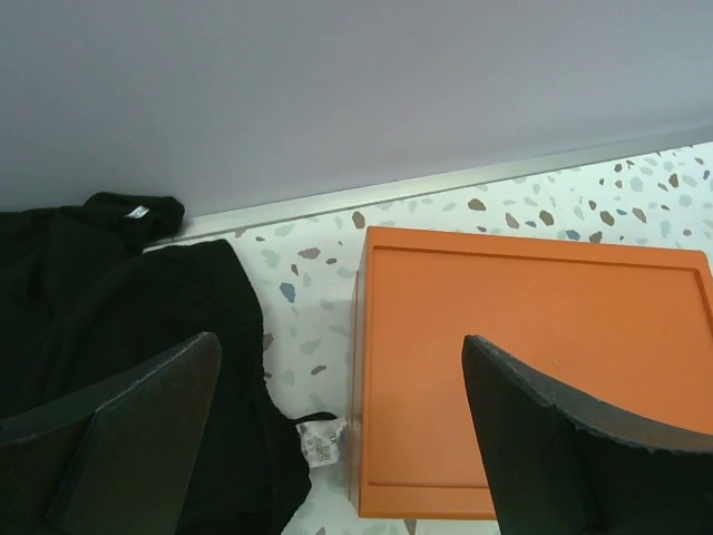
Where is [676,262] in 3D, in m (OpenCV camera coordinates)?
(0.209, -0.006, 0.286)

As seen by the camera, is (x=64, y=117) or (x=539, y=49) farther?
(x=539, y=49)

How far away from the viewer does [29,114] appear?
0.29m

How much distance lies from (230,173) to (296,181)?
6.8 centimetres

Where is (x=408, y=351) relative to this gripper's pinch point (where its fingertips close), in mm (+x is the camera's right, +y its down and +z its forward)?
(34, 21, 99)

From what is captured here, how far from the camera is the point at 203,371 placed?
5.17 inches

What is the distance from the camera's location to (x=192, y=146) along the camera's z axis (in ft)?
1.16

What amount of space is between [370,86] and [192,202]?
210 mm

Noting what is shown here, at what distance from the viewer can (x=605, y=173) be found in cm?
49.8

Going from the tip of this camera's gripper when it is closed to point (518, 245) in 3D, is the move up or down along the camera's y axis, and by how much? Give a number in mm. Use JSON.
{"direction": "up", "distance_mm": 41}

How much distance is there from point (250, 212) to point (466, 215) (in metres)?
0.23

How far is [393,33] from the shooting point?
296mm

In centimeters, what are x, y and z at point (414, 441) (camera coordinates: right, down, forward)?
(2.7, 9.1, 23.0)

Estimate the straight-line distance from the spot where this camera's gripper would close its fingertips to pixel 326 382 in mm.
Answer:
242

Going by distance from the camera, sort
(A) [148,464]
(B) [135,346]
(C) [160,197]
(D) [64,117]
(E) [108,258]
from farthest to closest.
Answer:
(C) [160,197], (E) [108,258], (B) [135,346], (D) [64,117], (A) [148,464]

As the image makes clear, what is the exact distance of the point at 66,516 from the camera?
71mm

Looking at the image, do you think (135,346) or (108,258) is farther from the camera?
(108,258)

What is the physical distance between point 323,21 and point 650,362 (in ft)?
0.96

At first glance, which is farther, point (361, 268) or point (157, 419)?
point (361, 268)

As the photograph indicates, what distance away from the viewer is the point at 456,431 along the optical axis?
234 millimetres

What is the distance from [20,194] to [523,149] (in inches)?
19.29

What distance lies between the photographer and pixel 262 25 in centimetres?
26.6

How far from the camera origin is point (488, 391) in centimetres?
11.9

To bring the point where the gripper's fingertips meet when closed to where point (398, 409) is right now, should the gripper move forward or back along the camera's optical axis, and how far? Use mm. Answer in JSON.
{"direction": "forward", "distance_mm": 87}

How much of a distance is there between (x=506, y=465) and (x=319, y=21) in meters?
0.27

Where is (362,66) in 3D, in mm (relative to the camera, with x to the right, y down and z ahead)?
(-1, -150, 317)

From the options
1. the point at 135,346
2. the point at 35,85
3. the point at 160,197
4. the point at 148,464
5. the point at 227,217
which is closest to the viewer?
the point at 148,464
